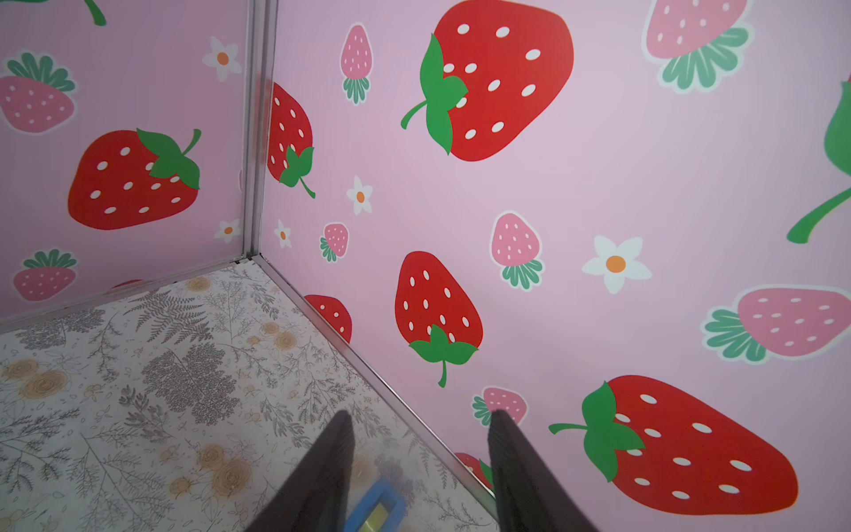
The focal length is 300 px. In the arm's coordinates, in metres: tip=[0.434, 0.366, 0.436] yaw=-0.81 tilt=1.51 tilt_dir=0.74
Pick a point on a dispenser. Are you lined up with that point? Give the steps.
Dispenser: at (376, 507)
Spot straight below the gripper: below the image
Gap right in the image: about 0.069 m
Gap up in the image: about 0.126 m
Image right, in the arm's axes = (cos(yaw), sin(yaw)) = (cos(-0.81), sin(-0.81)) = (0.689, -0.724)
Image up, in the arm's axes = (-sin(yaw), cos(yaw)) = (0.724, 0.689)
Move = gap right * image right + gap up * image up = 0.069 * (0.689, -0.724) + 0.126 * (0.724, 0.689) = (0.139, 0.037) m
Goal = tip + move = (0.434, 0.366) + (0.139, 0.037) = (0.573, 0.403) m
Length of the move = sqrt(0.139^2 + 0.037^2) = 0.144 m
Lined up (within 0.02 m)? 0.144 >= 0.02, so no
